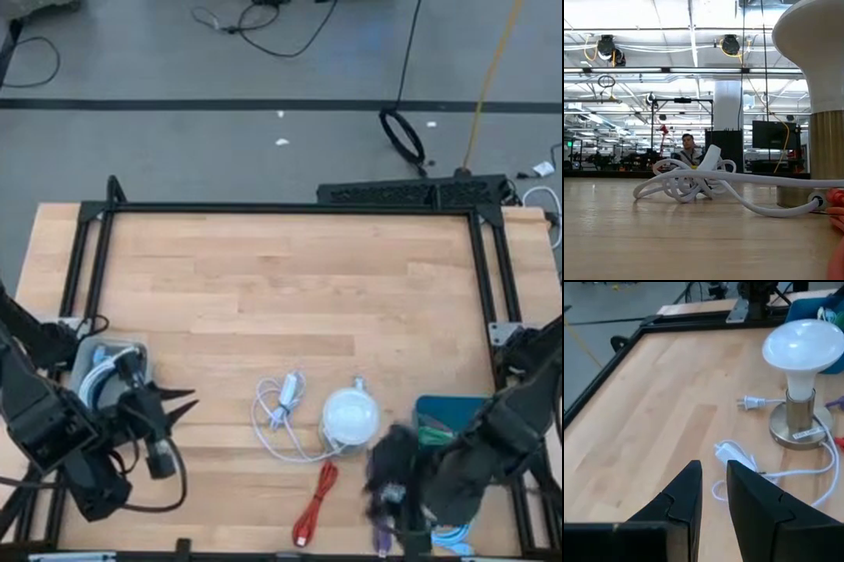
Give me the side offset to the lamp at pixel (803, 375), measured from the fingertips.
Right 12.8 cm.
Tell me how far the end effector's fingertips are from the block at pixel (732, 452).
26.4 cm.
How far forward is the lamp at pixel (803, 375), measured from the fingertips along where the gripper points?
21.1 cm.
